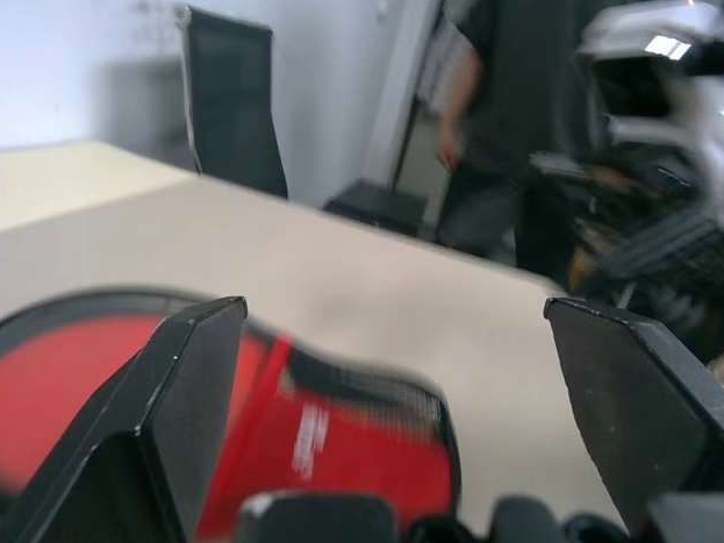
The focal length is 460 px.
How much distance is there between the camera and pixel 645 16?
0.173 m

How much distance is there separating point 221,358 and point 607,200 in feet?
0.604

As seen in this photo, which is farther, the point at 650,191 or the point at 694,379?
the point at 650,191

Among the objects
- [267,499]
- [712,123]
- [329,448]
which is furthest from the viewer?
[329,448]

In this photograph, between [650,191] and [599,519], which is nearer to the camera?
[599,519]

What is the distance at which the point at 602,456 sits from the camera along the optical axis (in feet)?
0.267

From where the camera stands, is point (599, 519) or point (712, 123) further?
point (712, 123)

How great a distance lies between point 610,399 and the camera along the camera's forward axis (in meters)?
0.079

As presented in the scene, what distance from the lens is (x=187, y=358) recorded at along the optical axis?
0.071 meters

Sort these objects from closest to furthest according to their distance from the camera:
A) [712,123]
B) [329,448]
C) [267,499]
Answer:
[267,499] → [712,123] → [329,448]

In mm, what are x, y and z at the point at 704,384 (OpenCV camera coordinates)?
(48, 16, 64)

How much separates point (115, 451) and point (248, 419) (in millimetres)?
202

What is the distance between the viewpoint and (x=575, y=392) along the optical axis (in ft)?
0.300

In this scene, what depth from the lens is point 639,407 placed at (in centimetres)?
7.1

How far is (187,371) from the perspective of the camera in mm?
71

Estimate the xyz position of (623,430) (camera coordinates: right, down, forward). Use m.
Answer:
(0.043, 0.026, 0.075)

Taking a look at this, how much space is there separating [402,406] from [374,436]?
3.8cm

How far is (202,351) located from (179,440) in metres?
0.016

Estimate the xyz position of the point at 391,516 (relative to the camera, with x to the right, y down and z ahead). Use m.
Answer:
(0.003, 0.029, 0.054)

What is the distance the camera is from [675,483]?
0.064m

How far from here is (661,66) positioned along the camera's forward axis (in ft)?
0.561
